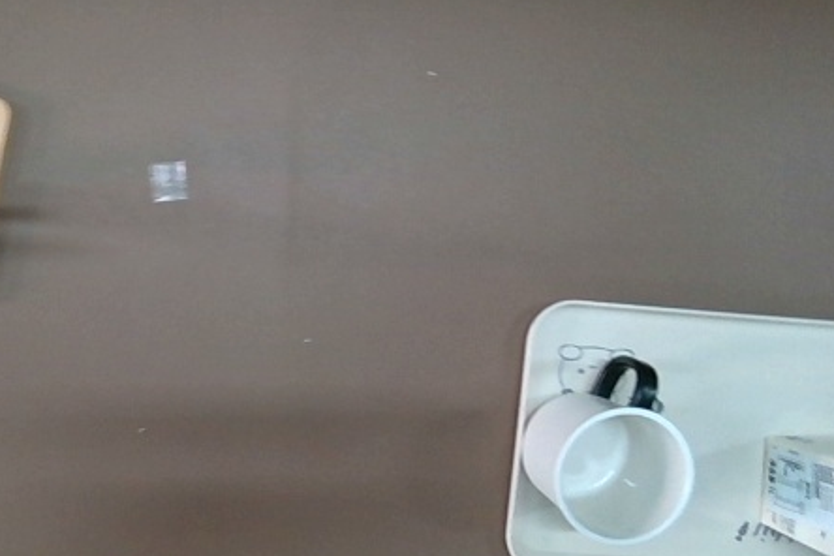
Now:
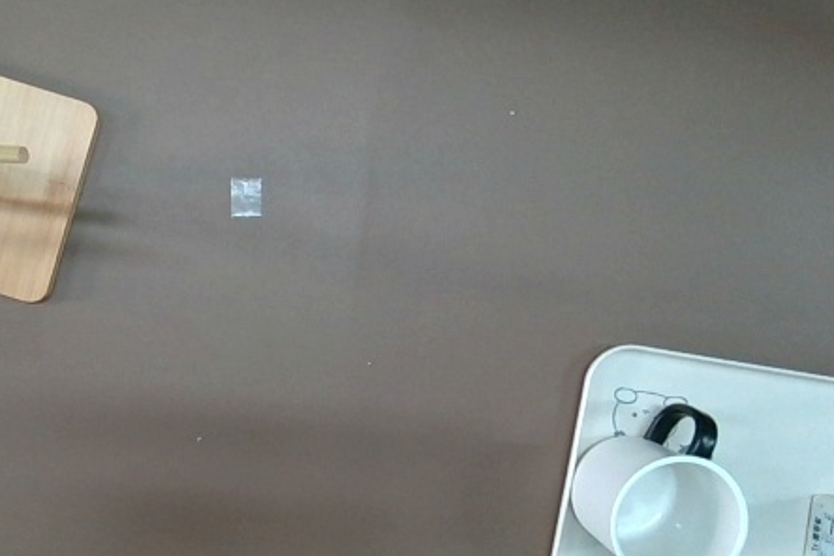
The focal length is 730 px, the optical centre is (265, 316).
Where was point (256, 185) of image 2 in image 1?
[177, 168]
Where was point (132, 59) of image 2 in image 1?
[40, 49]
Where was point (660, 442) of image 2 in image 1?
[607, 396]
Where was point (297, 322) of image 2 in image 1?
[231, 304]
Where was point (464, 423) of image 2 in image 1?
[409, 393]
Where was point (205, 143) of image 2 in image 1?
[122, 130]
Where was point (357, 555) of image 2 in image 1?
[312, 534]
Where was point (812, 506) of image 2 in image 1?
[766, 448]
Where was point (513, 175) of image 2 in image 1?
[438, 137]
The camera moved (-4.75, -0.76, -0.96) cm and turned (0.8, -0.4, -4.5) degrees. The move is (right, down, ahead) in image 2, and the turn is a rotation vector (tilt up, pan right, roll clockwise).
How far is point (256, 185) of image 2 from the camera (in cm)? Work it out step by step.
Same point in image 1: (177, 168)
Lens distortion: small
Corrected for the turn = (177, 168) rotated by (-0.8, 0.4, 4.5) degrees = (194, 172)
Parallax in x = 194 - 256 = -62 px
Pixels from centre = 194 - 265 = -71 px
Depth = (focal length × move right - pixels from centre × move ahead) / parallax = (730 × (-4.75) - (-71) × (-0.96)) / (-62) = (-3467.5 - 68.16) / (-62) = -3535.66 / (-62) = 57.0 cm
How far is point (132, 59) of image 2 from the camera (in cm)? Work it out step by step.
Same point in image 1: (40, 49)
Lens distortion: small
Corrected for the turn = (40, 49) rotated by (-0.8, 0.4, 4.5) degrees = (68, 45)
Parallax in x = 68 - 132 = -64 px
Pixels from centre = 68 - 265 = -197 px
Depth = (focal length × move right - pixels from centre × move ahead) / parallax = (730 × (-4.75) - (-197) × (-0.96)) / (-64) = (-3467.5 - 189.12) / (-64) = -3656.62 / (-64) = 57.1 cm
